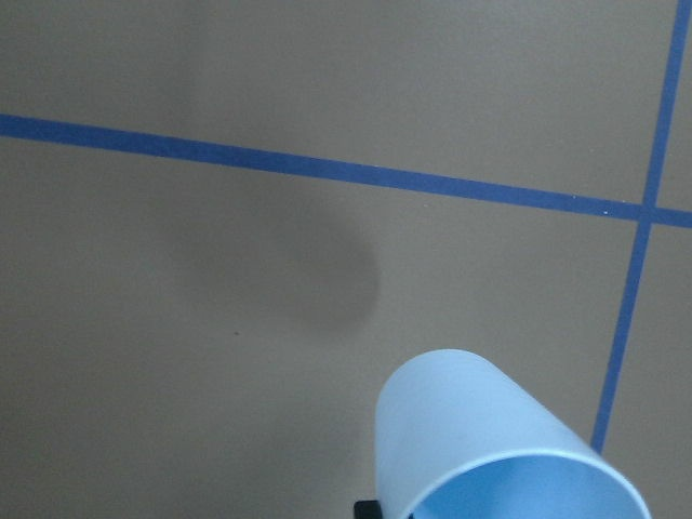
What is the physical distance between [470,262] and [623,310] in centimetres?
10.9

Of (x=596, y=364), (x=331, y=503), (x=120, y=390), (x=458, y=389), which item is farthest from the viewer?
(x=596, y=364)

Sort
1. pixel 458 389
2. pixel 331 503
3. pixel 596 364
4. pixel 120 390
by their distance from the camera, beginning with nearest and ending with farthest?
pixel 458 389
pixel 120 390
pixel 331 503
pixel 596 364

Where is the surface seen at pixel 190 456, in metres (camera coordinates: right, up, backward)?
(-0.084, -0.105, -0.271)

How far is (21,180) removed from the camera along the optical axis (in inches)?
9.19

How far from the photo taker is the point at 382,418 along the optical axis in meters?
0.183

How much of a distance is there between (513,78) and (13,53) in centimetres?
24.6

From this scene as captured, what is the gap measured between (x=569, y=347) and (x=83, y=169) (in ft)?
0.942

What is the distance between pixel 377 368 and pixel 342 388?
0.023 m

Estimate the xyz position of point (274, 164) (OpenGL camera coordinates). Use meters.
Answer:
(-0.037, 0.049, -0.255)

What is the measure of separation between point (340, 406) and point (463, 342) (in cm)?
8.0

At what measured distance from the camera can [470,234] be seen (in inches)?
11.13

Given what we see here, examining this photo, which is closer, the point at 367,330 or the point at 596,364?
the point at 367,330

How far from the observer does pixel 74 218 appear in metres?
0.241

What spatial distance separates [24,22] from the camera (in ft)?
0.734

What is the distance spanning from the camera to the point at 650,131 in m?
0.295

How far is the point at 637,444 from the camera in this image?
1.083 ft

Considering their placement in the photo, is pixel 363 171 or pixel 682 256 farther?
pixel 682 256

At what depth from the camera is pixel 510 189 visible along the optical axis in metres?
0.283

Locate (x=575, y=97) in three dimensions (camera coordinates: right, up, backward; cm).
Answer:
(12.9, 9.2, -28.2)

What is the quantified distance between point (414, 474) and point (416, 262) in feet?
0.500

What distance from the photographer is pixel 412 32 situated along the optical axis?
25.9cm

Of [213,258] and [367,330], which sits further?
[367,330]
